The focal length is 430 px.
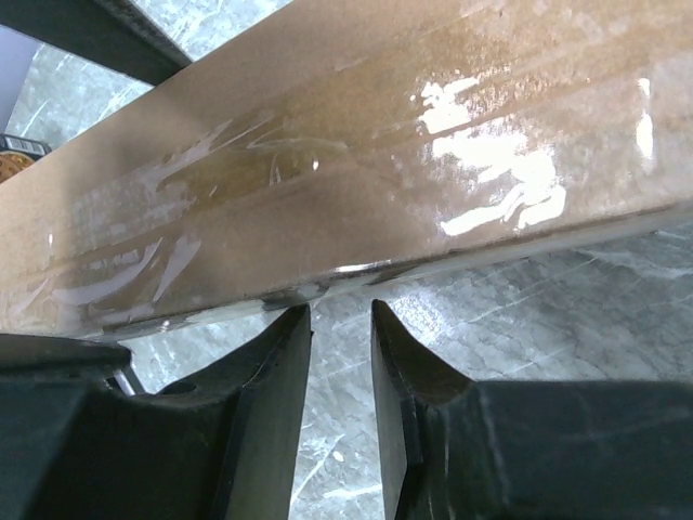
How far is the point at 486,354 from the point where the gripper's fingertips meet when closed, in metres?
0.13

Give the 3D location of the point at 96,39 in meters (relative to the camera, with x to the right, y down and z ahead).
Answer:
(-0.060, -0.050, 0.097)

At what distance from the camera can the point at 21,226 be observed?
0.14 metres

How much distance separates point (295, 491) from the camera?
0.31 m

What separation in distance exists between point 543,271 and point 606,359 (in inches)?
2.14

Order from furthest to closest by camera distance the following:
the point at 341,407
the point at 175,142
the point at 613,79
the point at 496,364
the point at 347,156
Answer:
the point at 341,407, the point at 496,364, the point at 175,142, the point at 347,156, the point at 613,79

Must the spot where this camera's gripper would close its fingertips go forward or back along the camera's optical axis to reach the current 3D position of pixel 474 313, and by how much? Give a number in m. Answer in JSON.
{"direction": "forward", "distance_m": 0.102}

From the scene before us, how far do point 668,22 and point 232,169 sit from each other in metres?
0.08

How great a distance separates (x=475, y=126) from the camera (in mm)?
69

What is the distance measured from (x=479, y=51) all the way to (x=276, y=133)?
43 millimetres

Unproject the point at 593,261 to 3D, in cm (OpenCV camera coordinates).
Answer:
(12.6, 0.2, 22.2)

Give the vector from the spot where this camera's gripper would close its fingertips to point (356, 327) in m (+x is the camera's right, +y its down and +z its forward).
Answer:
(0.007, 0.029, 0.141)

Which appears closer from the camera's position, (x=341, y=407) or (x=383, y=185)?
(x=383, y=185)

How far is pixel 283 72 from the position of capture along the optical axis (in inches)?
3.55

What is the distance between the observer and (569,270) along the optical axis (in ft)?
0.75

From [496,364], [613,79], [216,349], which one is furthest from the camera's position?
[216,349]

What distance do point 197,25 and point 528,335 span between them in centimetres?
37.1

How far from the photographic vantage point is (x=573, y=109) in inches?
2.47

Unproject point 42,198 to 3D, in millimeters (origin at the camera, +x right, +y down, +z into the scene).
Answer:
(-102, -19, 137)

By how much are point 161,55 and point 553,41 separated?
88 millimetres

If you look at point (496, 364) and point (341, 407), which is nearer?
point (496, 364)

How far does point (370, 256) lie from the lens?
0.08 meters

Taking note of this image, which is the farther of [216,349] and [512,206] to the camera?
[216,349]

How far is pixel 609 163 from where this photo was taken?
6.1 centimetres

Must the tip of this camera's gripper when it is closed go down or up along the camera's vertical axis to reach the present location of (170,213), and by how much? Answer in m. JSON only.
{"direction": "up", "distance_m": 0.029}

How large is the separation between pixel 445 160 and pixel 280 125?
1.48 inches

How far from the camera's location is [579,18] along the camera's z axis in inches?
2.48
